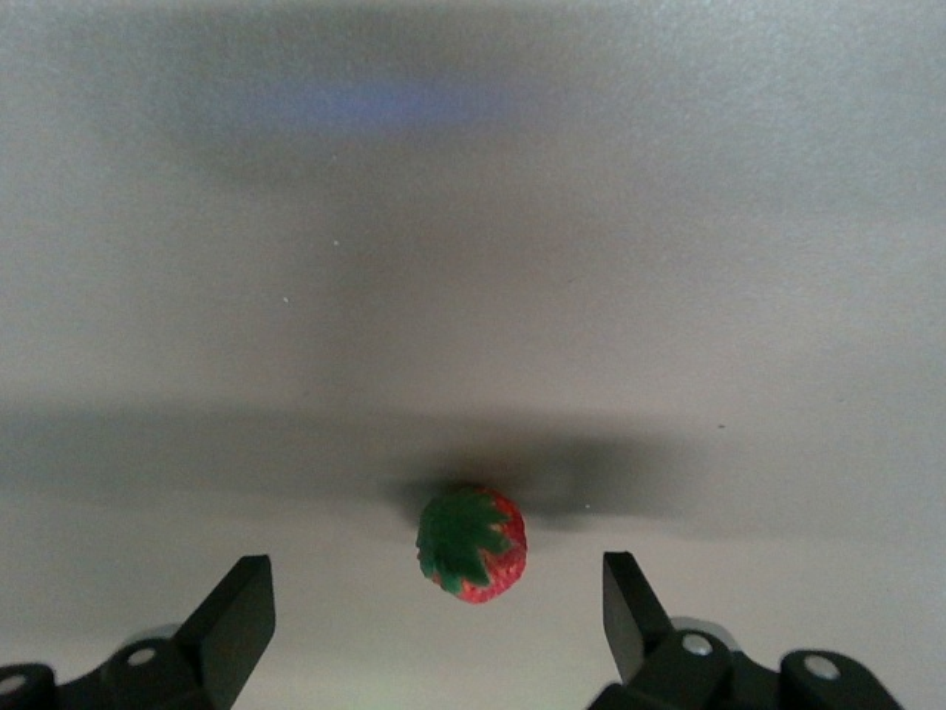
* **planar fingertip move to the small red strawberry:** right by 1 centimetre, up by 1 centimetre
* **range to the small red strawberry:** 16 centimetres
